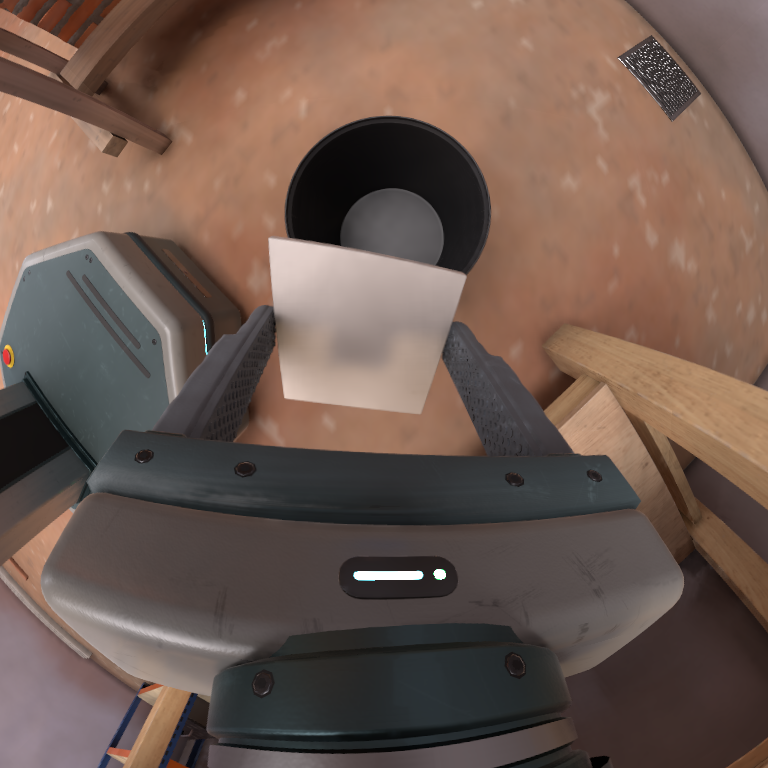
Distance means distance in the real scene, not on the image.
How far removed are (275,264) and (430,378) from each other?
0.11 meters

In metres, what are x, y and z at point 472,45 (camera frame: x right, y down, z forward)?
(0.184, -0.704, 0.517)

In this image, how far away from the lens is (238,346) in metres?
0.14

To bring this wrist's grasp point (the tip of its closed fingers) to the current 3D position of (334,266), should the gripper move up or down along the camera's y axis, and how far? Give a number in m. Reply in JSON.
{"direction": "up", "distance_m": 0.030}

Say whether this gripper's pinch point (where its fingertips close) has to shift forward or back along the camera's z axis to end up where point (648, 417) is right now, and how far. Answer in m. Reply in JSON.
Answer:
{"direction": "forward", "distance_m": 0.169}

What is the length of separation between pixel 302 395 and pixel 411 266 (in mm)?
98

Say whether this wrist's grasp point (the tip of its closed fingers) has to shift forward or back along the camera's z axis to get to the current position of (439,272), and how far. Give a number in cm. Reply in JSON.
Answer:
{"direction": "back", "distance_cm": 2.2}

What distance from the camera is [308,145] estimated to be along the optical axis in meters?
0.60

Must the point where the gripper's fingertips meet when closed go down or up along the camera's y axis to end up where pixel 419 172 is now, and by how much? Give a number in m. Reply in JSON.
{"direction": "up", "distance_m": 0.300}

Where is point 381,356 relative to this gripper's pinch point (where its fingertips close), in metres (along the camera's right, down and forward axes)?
(0.011, 0.014, 0.000)

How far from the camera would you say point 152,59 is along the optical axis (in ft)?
1.71

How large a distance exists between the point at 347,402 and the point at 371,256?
0.09 m

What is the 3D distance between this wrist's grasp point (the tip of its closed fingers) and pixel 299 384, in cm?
4.8

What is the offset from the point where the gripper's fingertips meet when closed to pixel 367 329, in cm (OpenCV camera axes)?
(0.4, 0.0, -0.8)

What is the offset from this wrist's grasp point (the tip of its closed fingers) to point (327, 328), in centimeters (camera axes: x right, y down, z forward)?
(-1.8, -0.1, -1.0)

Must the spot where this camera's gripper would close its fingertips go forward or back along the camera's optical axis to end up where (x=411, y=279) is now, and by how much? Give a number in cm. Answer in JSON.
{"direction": "back", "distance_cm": 2.1}

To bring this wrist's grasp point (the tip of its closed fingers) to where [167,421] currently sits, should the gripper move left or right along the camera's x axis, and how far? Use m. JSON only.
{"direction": "left", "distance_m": 0.051}

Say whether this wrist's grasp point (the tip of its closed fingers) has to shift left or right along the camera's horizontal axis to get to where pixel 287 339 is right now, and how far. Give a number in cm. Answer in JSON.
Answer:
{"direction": "left", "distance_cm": 4.0}

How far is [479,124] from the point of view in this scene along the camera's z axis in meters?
0.57

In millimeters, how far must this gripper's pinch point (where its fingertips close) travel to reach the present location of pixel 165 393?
401
